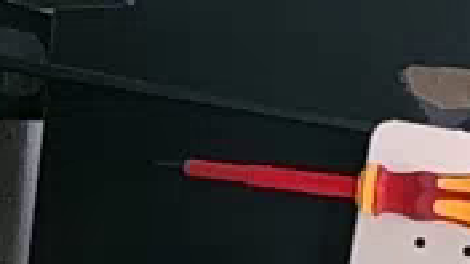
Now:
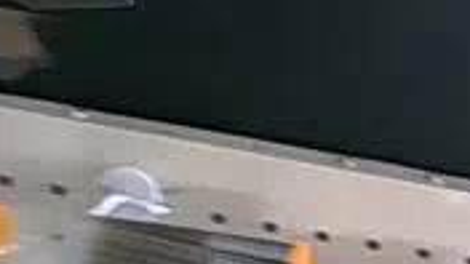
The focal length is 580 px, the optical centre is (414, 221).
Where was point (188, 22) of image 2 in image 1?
out of view
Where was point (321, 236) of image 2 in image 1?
out of view
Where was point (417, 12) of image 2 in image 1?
out of view
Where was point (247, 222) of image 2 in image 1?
out of view
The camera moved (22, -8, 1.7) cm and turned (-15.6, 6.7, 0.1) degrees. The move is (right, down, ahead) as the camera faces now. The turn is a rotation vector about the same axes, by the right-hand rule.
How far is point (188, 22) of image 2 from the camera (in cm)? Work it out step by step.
In image 1: out of view, so can't triangulate
Estimated depth ≈ 32.8 cm
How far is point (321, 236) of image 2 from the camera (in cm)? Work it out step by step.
In image 1: out of view, so can't triangulate
Estimated depth ≈ 32.9 cm
